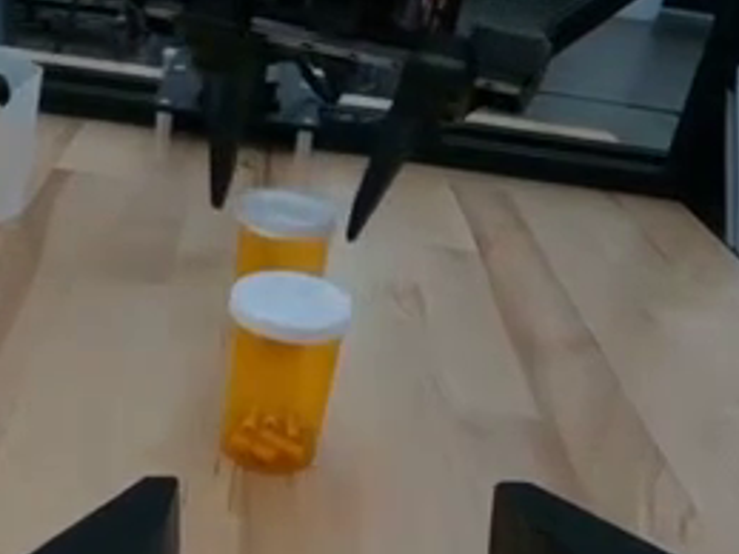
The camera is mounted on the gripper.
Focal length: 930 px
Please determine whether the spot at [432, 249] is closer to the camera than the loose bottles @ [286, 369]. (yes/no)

no

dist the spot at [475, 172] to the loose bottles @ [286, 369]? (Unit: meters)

0.442 m

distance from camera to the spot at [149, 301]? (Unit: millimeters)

456 mm

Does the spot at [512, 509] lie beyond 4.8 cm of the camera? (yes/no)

yes

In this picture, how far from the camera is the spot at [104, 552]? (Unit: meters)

0.080 m

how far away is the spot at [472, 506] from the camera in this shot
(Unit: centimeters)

35.4 cm

